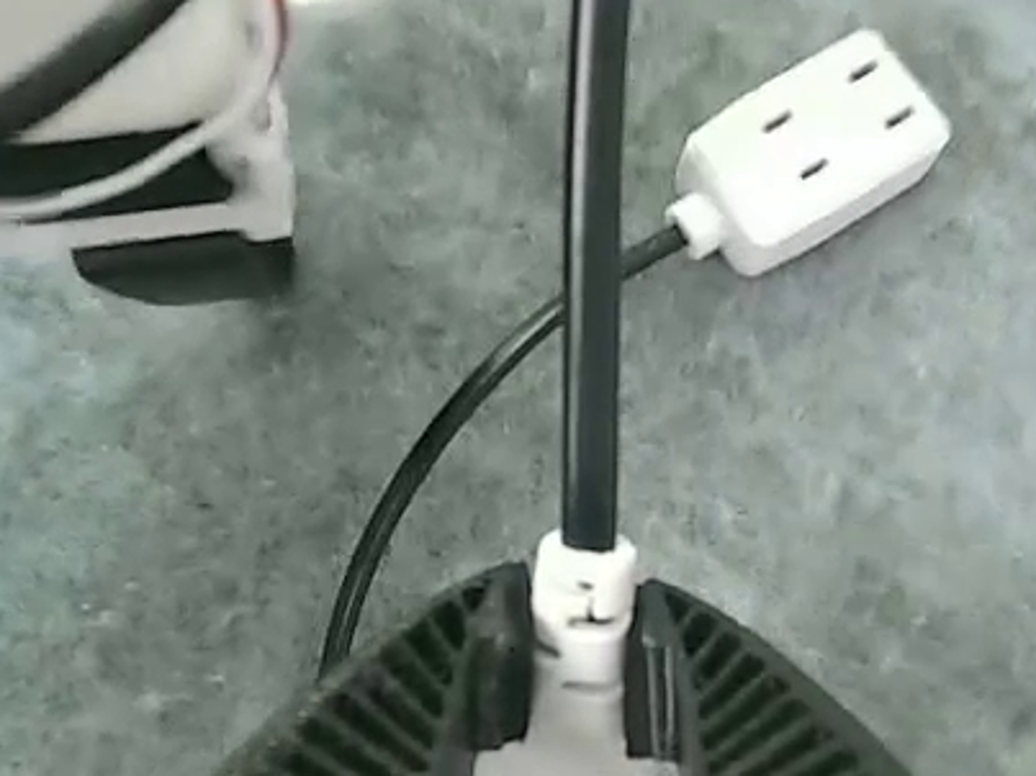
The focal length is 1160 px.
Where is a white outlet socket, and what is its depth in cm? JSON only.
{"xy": [813, 152], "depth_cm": 22.4}
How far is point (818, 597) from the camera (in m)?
0.231
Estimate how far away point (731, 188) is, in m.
0.221
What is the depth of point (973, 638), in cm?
23.3
